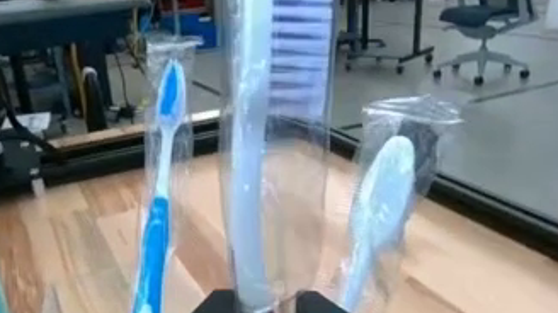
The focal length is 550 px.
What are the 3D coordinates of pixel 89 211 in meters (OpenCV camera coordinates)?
(-0.179, 0.052, 0.497)

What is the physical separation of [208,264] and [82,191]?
210 millimetres

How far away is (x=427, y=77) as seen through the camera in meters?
4.939

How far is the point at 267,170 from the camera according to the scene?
102 millimetres

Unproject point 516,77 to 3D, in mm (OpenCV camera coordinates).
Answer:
(1898, -619, 4806)

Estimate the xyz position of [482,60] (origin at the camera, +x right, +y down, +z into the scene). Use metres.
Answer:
(1.662, -0.777, 4.912)

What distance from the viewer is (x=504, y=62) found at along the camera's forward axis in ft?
16.077

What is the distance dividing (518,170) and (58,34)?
258.2 centimetres

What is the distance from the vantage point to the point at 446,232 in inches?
17.35

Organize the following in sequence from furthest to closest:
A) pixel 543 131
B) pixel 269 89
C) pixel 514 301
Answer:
pixel 543 131
pixel 514 301
pixel 269 89

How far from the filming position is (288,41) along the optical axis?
101 mm

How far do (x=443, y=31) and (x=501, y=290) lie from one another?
5.907 meters

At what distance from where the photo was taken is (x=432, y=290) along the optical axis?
1.194 ft

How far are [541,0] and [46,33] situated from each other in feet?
21.163

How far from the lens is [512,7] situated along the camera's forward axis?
462.1 cm

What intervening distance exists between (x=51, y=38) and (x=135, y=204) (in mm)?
620

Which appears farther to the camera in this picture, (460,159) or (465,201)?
(460,159)

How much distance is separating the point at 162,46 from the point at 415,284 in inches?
8.97

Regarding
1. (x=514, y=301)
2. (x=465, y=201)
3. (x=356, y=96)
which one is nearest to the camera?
(x=514, y=301)

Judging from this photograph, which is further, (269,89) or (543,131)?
(543,131)

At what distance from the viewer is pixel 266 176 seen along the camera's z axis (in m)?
0.102

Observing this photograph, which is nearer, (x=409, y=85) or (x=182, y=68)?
(x=182, y=68)

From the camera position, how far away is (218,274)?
38.8 cm
